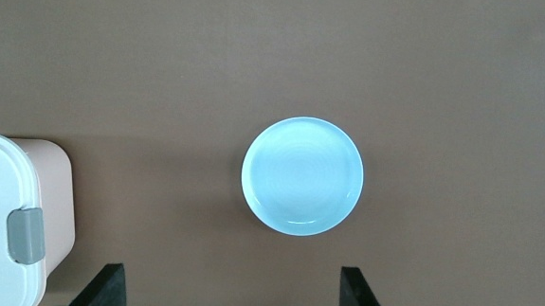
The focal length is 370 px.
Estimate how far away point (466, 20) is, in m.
0.548
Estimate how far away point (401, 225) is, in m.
0.587
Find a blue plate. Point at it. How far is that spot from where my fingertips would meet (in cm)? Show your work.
Where the fingertips would meet: pixel (235, 275), depth ≈ 16.4 cm
Blue plate: pixel (302, 166), depth ≈ 57.1 cm
Ahead = object depth − fingertip depth = 57.1 − 16.4 = 40.7 cm
Right of the fingertips ≈ 7.7 cm
Down from the fingertips ≈ -2.2 cm
Distance = √(ahead² + right² + down²) = √(40.7² + 7.7² + (-2.2)²) = 41.5 cm
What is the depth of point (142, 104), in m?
0.563
